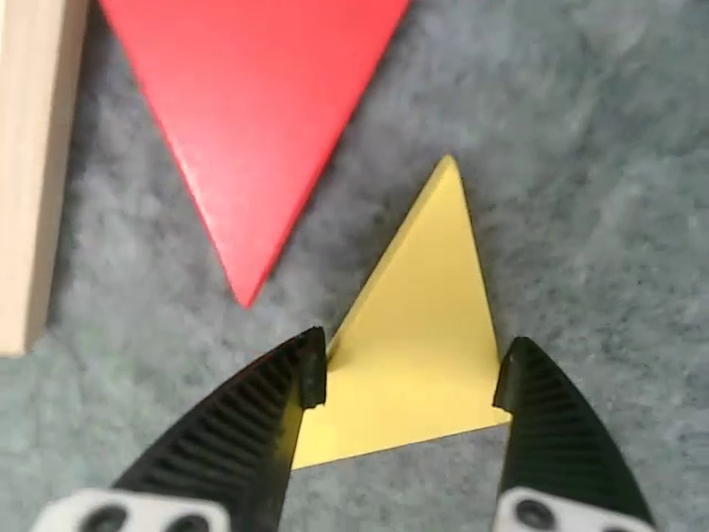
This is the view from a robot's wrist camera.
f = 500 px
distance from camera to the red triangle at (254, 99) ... 4 inches
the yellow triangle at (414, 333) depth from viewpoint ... 5 inches
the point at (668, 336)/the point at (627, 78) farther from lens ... the point at (668, 336)
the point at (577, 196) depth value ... 4 inches
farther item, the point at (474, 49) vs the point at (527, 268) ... the point at (527, 268)
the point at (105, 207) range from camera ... 5 inches
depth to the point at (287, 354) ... 4 inches
